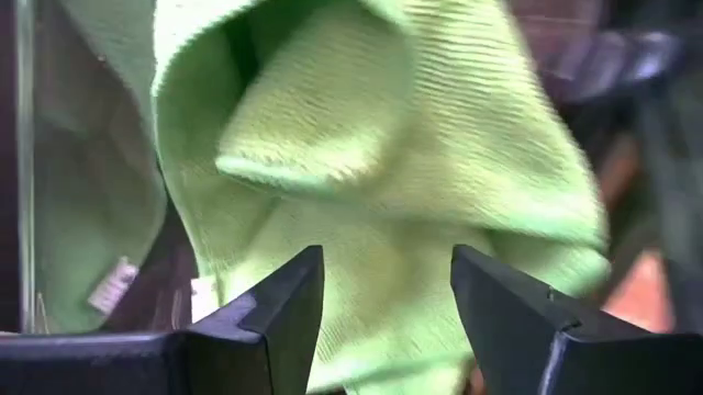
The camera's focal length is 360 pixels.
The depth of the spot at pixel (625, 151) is 18 centimeters.
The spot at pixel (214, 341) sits 4 centimeters from the camera.
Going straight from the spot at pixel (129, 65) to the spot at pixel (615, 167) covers 23 centimeters.
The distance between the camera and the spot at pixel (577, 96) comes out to 16 centimeters.
